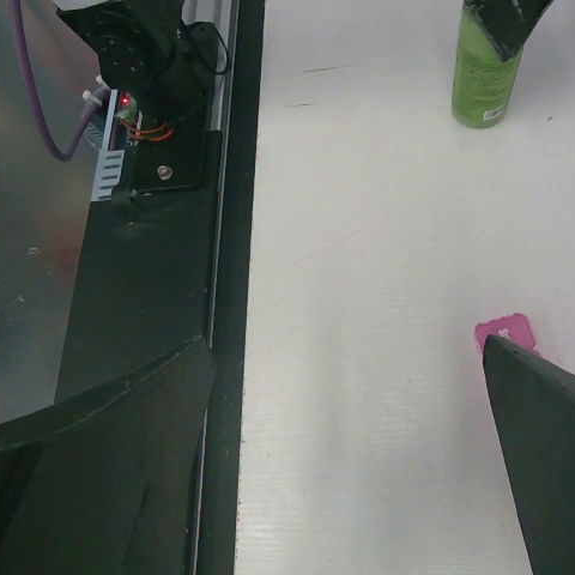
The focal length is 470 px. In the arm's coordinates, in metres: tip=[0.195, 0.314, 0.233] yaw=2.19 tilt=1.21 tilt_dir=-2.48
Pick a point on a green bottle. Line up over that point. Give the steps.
Green bottle: at (485, 78)
Spot straight below the gripper: (389, 408)
Error right in the image ≈ 0.086 m
Error up in the image ≈ 0.242 m
Image right, in the arm's axes = (cos(yaw), sin(yaw)) = (cos(2.19), sin(2.19)) = (-0.580, 0.814)
Image up, in the arm's axes = (-sin(yaw), cos(yaw)) = (-0.814, -0.580)
Move = error right · image right + error up · image up = 0.086 · (-0.580, 0.814) + 0.242 · (-0.814, -0.580) = (-0.247, -0.070) m
Target = tip + move = (0.195, 0.314) + (-0.247, -0.070) = (-0.052, 0.244) m
Distance to move = √((-0.247)² + (-0.070)²) = 0.257 m
Lined up before moving (within 0.02 m)? 0.257 ≥ 0.02, so no
